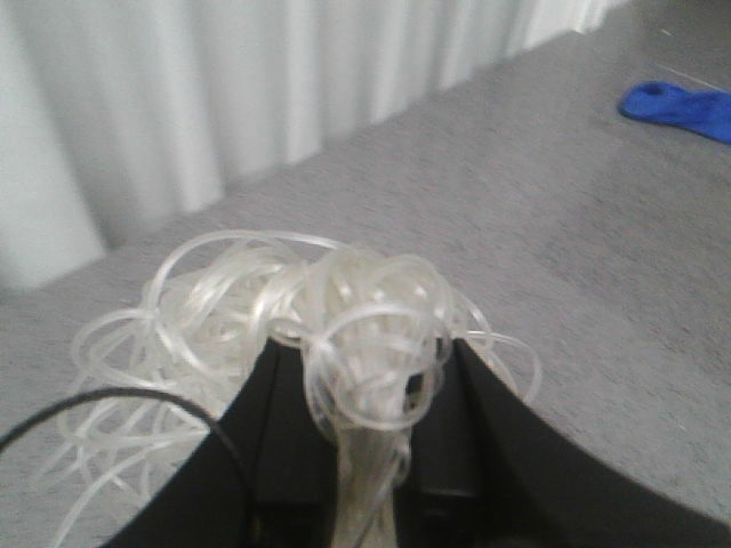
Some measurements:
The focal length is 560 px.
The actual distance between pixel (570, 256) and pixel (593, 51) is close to 504mm.
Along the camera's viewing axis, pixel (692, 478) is 414mm out.
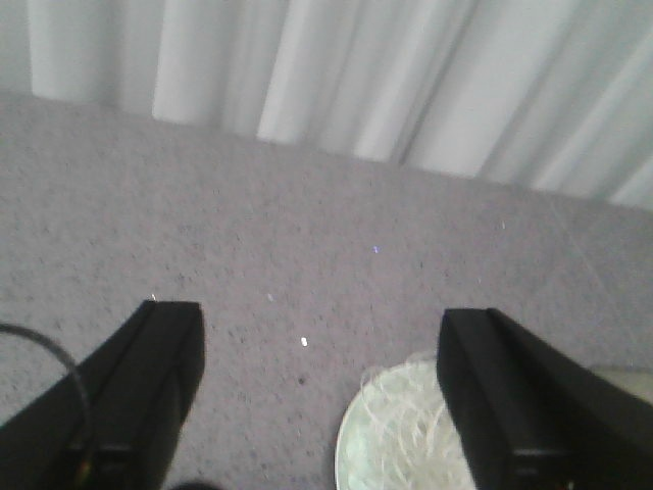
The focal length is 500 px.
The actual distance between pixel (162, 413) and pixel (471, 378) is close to 53mm.
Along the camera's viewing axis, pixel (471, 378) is 91mm out.
